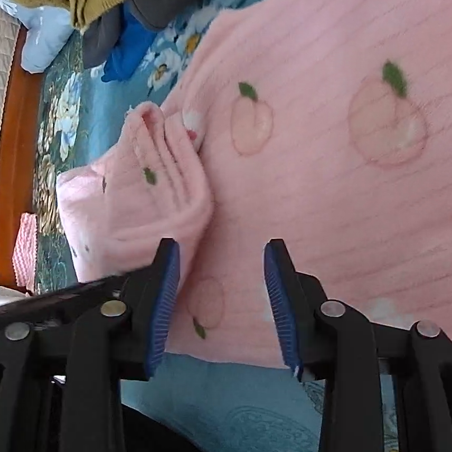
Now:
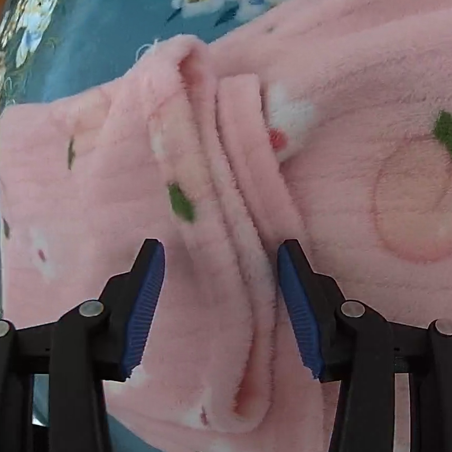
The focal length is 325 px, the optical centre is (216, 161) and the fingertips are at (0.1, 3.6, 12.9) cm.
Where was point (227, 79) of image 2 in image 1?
[168, 117]
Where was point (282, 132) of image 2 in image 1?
[191, 129]
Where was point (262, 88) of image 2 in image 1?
[181, 114]
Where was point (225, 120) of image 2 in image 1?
[167, 134]
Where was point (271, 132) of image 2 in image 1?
[187, 131]
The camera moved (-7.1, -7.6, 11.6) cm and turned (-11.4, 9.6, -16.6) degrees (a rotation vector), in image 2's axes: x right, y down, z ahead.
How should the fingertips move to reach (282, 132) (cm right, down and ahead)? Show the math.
Match in image 1: (191, 129)
Lens distortion: small
Corrected for the turn = (191, 129) rotated by (11.4, -9.6, 16.6) degrees = (154, 46)
Shift in x = 154 - 282 = -128 px
Pixels from centre = 154 - 216 = -62 px
Depth = (focal length * move right - pixels from centre * move ahead) / shift = (325 * (-7.1) - (-62) * 11.6) / (-128) = (-2307.5 - (-719.2)) / (-128) = -1588.3 / (-128) = 12.4 cm
Right of the camera = (x - centre x) * depth / focal length = (282 - 216) * 12.4 / 325 = 2.5 cm
Down from the camera = (y - centre y) * depth / focal length = (132 - 161) * 12.4 / 325 = -1.1 cm
From the fingertips = (right, down, depth) - fingertips = (2.5, -1.1, 12.4) - (0.1, 3.6, 12.9) = (2.4, -4.7, -0.5) cm
Is that point where the fingertips would close? no
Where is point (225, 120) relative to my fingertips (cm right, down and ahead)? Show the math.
Match in image 1: (167, 134)
Lens distortion: small
Corrected for the turn = (167, 134) rotated by (11.4, -9.6, 16.6) degrees = (127, 43)
Shift in x = 127 - 225 = -98 px
Pixels from centre = 127 - 216 = -89 px
Depth = (focal length * move right - pixels from centre * move ahead) / shift = (325 * (-7.1) - (-89) * 11.6) / (-98) = (-2307.5 - (-1032.4)) / (-98) = -1275.1 / (-98) = 13.0 cm
Right of the camera = (x - centre x) * depth / focal length = (225 - 216) * 13.0 / 325 = 0.4 cm
Down from the camera = (y - centre y) * depth / focal length = (120 - 161) * 13.0 / 325 = -1.6 cm
From the fingertips = (right, down, depth) - fingertips = (0.4, -1.6, 13.0) - (0.1, 3.6, 12.9) = (0.3, -5.2, 0.1) cm
Is that point where the fingertips would close? no
